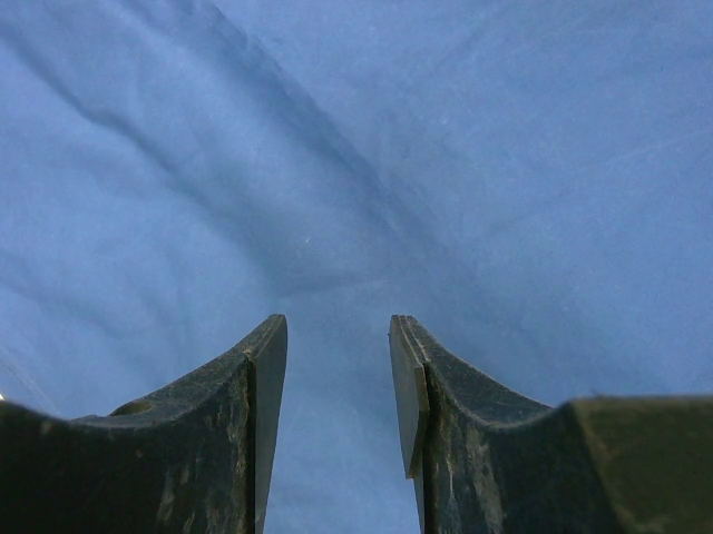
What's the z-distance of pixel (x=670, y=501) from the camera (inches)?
1.2 in
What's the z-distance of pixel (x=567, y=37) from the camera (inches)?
8.2 in
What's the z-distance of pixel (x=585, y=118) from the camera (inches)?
8.3 in
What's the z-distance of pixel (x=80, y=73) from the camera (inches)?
10.3 in
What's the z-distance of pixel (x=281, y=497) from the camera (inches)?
10.7 in
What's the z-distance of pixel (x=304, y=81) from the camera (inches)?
9.3 in
